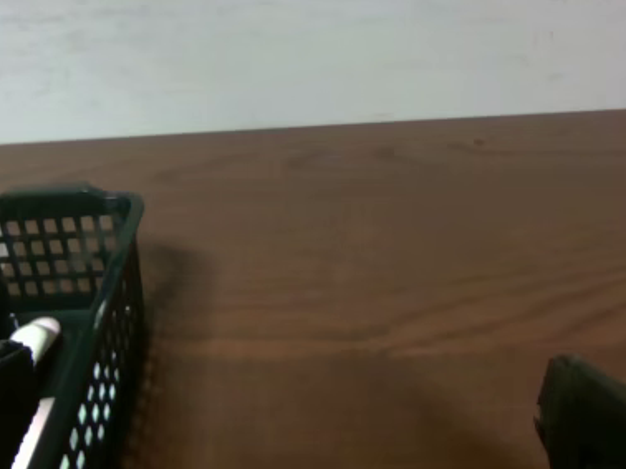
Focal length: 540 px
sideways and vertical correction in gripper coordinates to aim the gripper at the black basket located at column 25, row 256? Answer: It's 17 centimeters left and 11 centimeters down in the gripper's frame.
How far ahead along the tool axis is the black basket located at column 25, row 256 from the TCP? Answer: About 23 centimeters.
